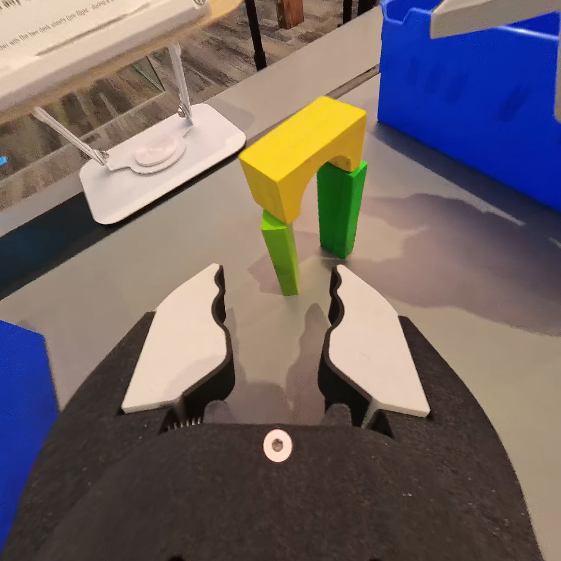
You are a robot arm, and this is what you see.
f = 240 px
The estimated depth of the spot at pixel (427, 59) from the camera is 208 mm.
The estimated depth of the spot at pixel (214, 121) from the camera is 358 mm.
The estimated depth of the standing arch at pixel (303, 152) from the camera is 109 mm.
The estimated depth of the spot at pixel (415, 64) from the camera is 219 mm.
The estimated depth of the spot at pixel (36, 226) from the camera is 318 mm.
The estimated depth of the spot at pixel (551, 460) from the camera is 134 mm.
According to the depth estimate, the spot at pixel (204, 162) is 313 mm from the camera.
